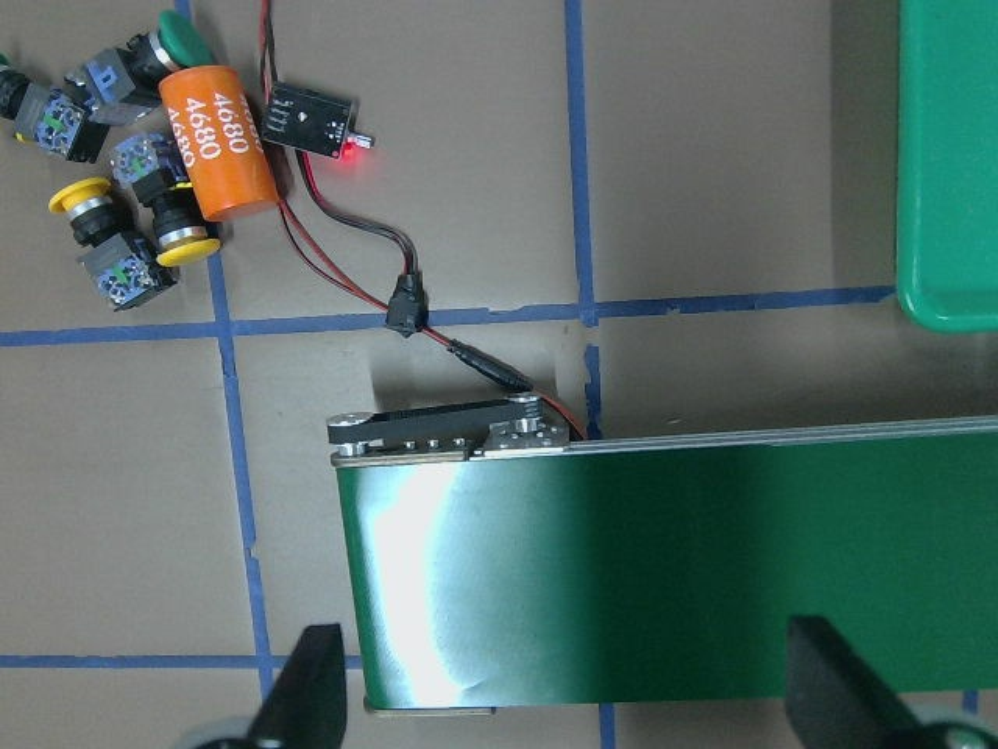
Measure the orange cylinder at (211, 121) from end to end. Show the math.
Physical span ~ 8.7 cm
Edges: (193, 68), (243, 214)
Span in pixels = sqrt((243 - 193)**2 + (214 - 68)**2) = 154 px
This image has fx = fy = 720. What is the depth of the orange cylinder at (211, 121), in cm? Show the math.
Distance = focal length * physical span / span in pixels = 720 * 8.7 / 154 = 40.7 cm
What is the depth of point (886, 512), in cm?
39.3
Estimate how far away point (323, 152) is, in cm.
43.9
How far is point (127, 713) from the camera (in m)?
0.534
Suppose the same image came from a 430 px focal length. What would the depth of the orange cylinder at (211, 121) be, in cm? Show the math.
Distance = focal length * physical span / span in pixels = 430 * 8.7 / 154 = 24.3 cm
